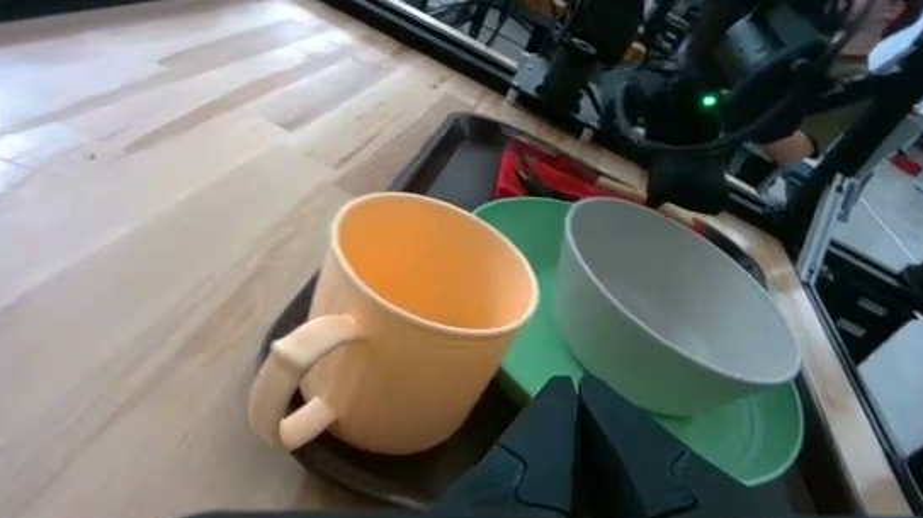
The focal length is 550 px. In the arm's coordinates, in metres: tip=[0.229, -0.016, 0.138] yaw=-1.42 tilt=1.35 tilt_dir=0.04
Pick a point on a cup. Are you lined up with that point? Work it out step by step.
Cup: pixel (429, 291)
Where the gripper would land, going straight down: below the picture
Offset right in the picture ~ -0.027 m
Offset up in the picture ~ 0.159 m
Picture right, in the arm's axes = (cos(yaw), sin(yaw)) = (cos(-1.42), sin(-1.42)) = (0.150, -0.989)
Picture up, in the arm's axes = (-sin(yaw), cos(yaw)) = (0.989, 0.150)
Move = offset right * picture right + offset up * picture up = -0.027 * (0.150, -0.989) + 0.159 * (0.989, 0.150) = (0.153, 0.051) m
New position = tip + move = (0.229, -0.016) + (0.153, 0.051) = (0.382, 0.035) m
Length of the move = sqrt(0.153**2 + 0.051**2) = 0.161 m
Lined up (within 0.02 m)? 0.161 >= 0.02, so no
